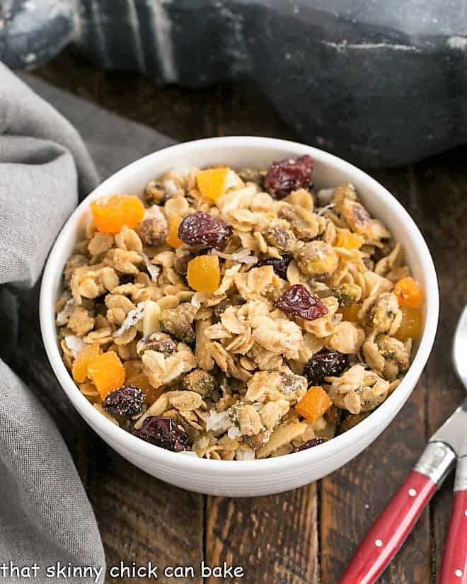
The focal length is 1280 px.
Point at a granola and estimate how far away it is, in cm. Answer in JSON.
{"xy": [237, 312], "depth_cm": 37.9}
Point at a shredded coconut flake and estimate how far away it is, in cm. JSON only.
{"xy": [237, 255], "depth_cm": 39.2}
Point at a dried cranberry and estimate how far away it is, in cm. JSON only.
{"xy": [164, 434], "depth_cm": 36.7}
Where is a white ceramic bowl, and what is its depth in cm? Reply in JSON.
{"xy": [267, 468], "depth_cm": 36.1}
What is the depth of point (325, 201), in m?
0.419
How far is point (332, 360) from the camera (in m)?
0.379
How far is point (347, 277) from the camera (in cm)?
39.3
